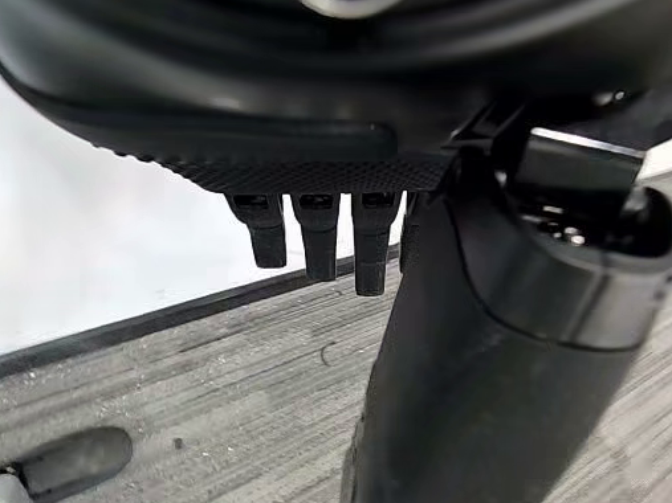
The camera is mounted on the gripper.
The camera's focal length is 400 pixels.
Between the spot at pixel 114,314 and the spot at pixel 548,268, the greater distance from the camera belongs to the spot at pixel 114,314.
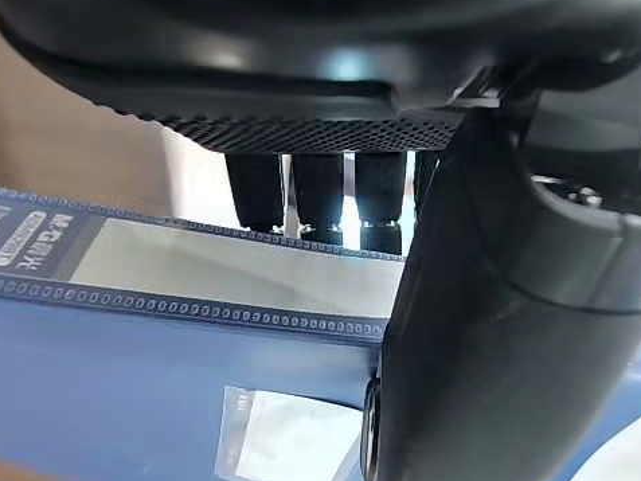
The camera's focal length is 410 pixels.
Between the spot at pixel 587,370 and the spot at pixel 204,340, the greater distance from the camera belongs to the spot at pixel 204,340.
